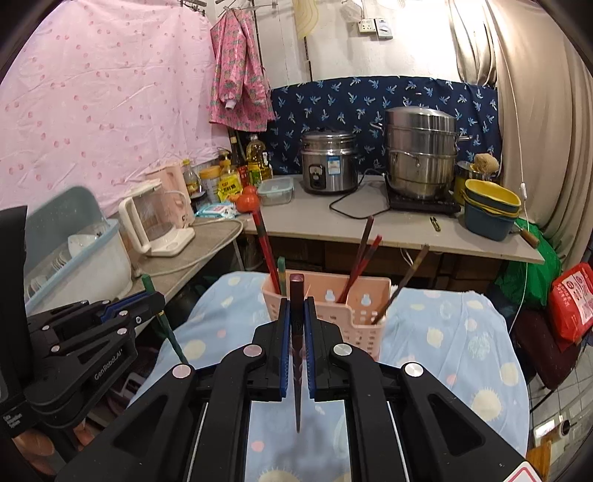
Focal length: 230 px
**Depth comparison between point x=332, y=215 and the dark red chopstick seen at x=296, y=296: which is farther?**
point x=332, y=215

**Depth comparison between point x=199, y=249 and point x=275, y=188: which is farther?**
point x=275, y=188

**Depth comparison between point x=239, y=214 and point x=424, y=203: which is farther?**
point x=239, y=214

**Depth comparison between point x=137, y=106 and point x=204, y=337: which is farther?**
point x=137, y=106

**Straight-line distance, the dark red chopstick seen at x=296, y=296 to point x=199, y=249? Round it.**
59 centimeters

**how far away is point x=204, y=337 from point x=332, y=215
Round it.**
56 centimeters

